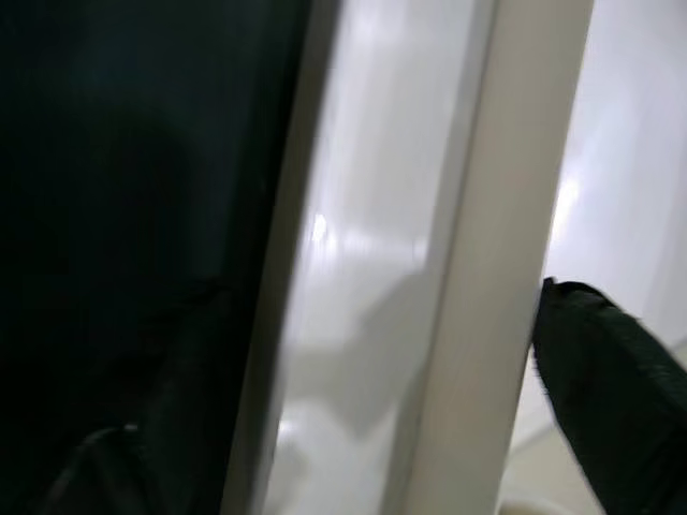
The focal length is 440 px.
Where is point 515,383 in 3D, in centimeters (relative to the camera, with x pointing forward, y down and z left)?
(9.9, 3.1, -4.0)

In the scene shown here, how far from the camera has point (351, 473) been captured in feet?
0.370

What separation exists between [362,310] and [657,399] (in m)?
0.064

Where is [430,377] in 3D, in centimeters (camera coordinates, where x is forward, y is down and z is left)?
(12.8, 3.8, -2.6)

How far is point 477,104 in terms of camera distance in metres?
0.137

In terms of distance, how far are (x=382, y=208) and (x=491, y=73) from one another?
0.058 m

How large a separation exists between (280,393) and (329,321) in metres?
0.026

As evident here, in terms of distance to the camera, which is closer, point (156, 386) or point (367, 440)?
point (156, 386)

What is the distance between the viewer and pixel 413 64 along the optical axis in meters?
0.120

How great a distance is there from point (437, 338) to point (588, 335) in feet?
0.194

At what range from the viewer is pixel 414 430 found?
0.129 m

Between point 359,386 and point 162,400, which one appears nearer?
point 162,400

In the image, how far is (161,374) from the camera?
0.065 meters

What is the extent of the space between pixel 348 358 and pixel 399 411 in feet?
0.093

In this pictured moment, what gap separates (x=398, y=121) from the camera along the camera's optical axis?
0.399 feet

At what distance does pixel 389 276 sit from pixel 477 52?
74mm

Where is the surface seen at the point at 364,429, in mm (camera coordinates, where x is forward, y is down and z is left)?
(119, 50, -6)

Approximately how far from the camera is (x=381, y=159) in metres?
0.115

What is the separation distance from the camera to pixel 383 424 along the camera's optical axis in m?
0.122

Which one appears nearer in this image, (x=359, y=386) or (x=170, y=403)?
(x=170, y=403)

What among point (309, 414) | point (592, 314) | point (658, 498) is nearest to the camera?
point (658, 498)

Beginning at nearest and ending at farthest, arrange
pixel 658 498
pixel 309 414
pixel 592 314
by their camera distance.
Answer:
1. pixel 658 498
2. pixel 592 314
3. pixel 309 414

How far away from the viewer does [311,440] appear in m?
0.112
